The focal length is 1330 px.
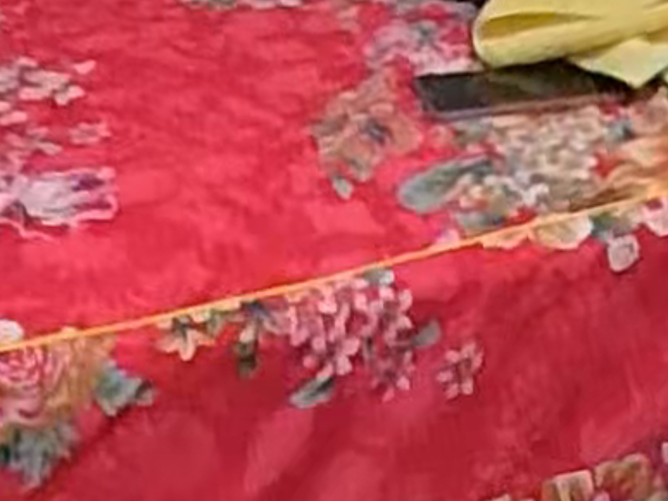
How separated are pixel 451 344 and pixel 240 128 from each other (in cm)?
26.5

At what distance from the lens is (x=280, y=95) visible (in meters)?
1.047

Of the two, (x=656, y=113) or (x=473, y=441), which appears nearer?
(x=473, y=441)

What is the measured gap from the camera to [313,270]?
833 millimetres

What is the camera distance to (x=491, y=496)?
2.821 ft

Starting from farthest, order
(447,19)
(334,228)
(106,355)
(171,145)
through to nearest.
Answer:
(447,19)
(171,145)
(334,228)
(106,355)

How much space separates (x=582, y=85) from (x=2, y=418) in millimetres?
553

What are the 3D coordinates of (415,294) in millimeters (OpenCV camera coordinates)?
(51, 27, 828)

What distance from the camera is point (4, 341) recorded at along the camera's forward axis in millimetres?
778

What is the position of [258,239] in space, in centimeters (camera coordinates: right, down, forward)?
(-4.8, -0.7, 84.7)

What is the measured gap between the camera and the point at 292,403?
0.805 meters

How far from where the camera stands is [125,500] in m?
0.769

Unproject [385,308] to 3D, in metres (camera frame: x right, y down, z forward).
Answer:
(0.032, 0.035, 0.816)

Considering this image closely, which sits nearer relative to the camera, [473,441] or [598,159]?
[473,441]

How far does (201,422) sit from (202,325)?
0.186ft

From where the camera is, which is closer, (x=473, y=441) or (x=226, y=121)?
(x=473, y=441)

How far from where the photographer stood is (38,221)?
35.12 inches

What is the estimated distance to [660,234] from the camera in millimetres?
875

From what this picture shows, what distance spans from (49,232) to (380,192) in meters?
0.224

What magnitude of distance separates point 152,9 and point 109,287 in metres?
0.489

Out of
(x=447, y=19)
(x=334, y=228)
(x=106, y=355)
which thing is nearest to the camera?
(x=106, y=355)

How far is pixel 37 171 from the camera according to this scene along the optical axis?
3.141 feet

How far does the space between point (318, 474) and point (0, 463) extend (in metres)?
0.187
